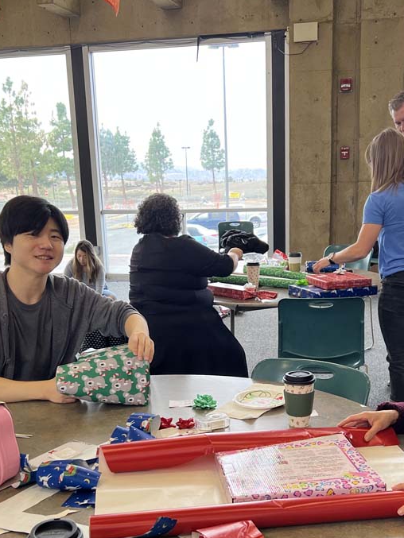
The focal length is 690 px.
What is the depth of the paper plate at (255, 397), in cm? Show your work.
Endpoints: (233, 399), (284, 399)
True size ≈ 15.7 cm
Size in pixels = 284 - 233 = 51 px
Depth = focal length * true size / size in pixels = 690 * 15.7 / 51 = 212.4 cm
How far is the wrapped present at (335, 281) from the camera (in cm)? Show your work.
Endpoints: (307, 283), (371, 277)
True size ≈ 35.6 cm
Size in pixels = sqrt((371 - 307)^2 + (283 - 277)^2) = 64 px
Depth = focal length * true size / size in pixels = 690 * 35.6 / 64 = 383.8 cm
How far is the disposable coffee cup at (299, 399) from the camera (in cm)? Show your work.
Endpoints: (299, 370), (299, 427)
True size ≈ 15.4 cm
Size in pixels = 427 - 370 = 57 px
Depth = focal length * true size / size in pixels = 690 * 15.4 / 57 = 186.4 cm
